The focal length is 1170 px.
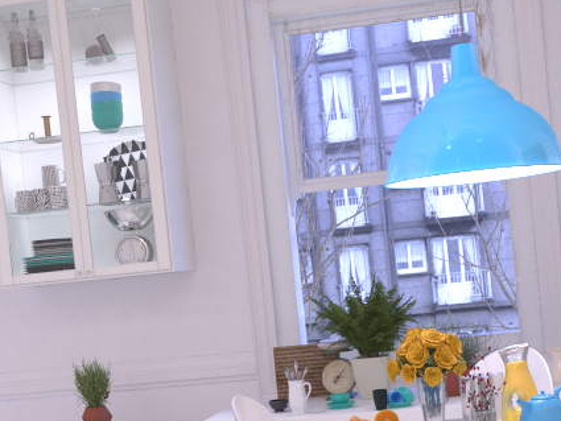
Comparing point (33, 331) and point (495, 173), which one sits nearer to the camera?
point (495, 173)

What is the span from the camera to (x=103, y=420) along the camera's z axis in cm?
512

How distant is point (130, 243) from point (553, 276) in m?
1.91

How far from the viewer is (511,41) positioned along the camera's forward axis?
5.39 meters

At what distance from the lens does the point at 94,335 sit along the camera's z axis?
223 inches

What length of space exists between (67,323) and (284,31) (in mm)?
1752

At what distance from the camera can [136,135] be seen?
524cm

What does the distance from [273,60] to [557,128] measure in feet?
4.44

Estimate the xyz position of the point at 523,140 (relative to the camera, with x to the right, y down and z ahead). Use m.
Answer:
(0.70, -0.20, 3.40)

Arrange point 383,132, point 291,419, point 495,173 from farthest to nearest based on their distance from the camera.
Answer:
1. point 383,132
2. point 291,419
3. point 495,173

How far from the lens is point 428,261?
8.70m

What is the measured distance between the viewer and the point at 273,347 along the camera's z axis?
5.17 metres

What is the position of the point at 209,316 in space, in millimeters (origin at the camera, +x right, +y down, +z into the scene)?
(-339, 503, 5553)

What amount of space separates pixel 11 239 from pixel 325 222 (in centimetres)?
385

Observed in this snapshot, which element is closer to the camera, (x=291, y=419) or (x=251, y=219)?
(x=291, y=419)

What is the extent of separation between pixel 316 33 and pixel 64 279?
166 centimetres

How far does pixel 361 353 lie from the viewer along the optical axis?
193 inches

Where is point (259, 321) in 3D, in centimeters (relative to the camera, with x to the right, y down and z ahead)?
(-10, 52, 550)

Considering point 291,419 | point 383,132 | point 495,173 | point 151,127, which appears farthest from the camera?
point 383,132

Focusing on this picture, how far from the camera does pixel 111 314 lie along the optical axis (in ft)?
18.5

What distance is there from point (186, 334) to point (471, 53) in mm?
2456

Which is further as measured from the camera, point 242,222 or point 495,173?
point 242,222

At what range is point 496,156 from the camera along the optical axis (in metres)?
3.36
